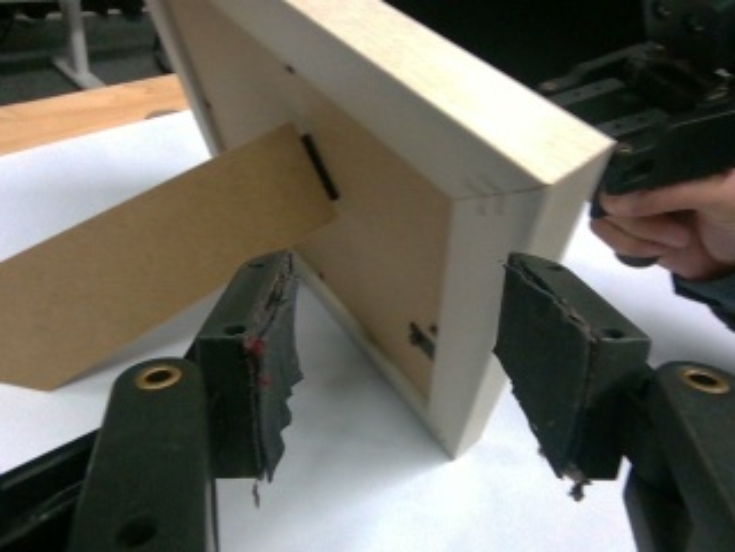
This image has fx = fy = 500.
The actual distance between the spot at 260,219 and the spot at 157,307 is close to 2.4in.
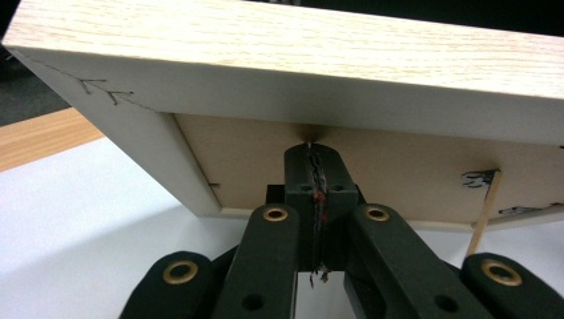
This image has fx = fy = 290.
The actual distance between the spot at 194,186 and the spot at 301,173 is close to 4.2in.
